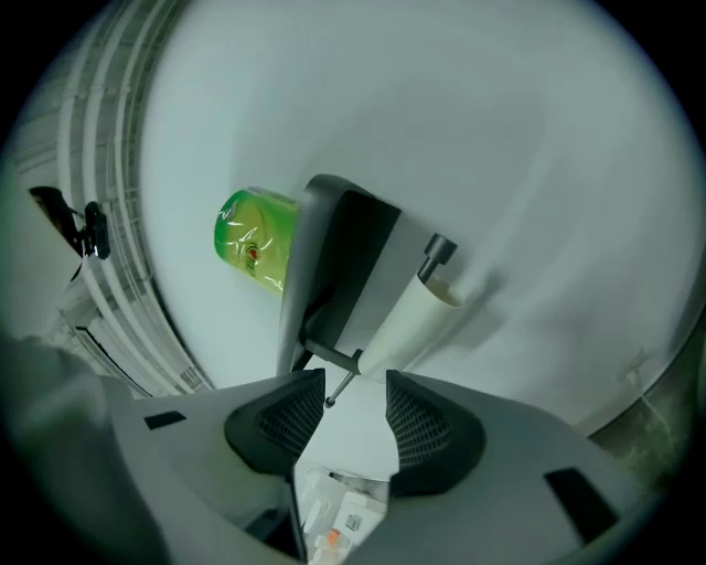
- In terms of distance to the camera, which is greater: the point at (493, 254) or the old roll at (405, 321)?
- The point at (493, 254).
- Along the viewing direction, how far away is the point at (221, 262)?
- 29.6 centimeters.
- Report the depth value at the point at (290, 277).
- 10.7 centimeters.
